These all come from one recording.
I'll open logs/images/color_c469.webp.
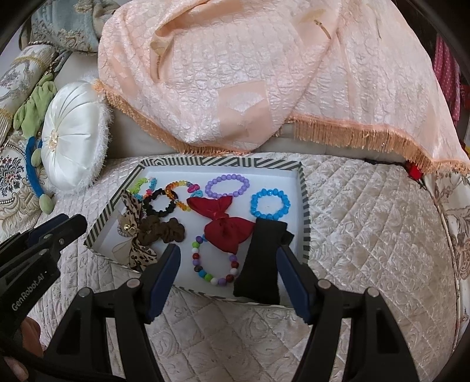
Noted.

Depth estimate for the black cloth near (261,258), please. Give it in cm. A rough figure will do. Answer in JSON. {"answer_cm": 18}
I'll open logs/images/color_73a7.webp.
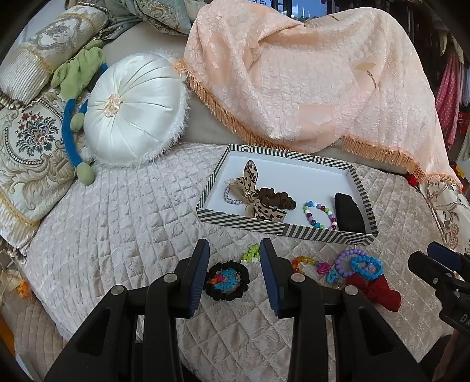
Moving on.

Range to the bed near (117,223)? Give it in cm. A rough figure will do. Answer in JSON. {"answer_cm": 30}
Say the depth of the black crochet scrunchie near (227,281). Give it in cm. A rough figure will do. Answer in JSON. {"answer_cm": 23}
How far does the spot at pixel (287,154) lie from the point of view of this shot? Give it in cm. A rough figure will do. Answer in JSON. {"answer_cm": 43}
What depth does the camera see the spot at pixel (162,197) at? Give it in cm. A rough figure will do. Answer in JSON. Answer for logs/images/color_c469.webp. {"answer_cm": 32}
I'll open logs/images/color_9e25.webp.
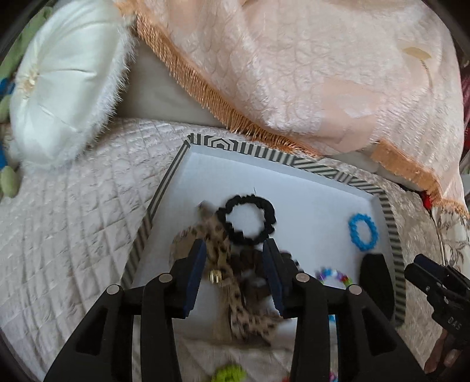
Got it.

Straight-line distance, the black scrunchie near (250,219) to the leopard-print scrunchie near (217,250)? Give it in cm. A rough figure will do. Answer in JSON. {"answer_cm": 7}
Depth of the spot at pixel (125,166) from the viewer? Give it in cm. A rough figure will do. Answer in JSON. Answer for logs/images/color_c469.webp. {"answer_cm": 46}
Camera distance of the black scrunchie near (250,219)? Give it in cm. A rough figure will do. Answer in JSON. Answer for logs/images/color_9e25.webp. {"answer_cm": 21}
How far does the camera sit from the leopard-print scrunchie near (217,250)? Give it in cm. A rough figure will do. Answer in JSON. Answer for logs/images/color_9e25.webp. {"answer_cm": 15}
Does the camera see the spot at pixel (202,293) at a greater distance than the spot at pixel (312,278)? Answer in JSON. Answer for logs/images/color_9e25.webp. {"answer": true}
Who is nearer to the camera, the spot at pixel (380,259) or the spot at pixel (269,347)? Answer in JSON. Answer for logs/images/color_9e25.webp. {"answer": "spot at pixel (269,347)"}
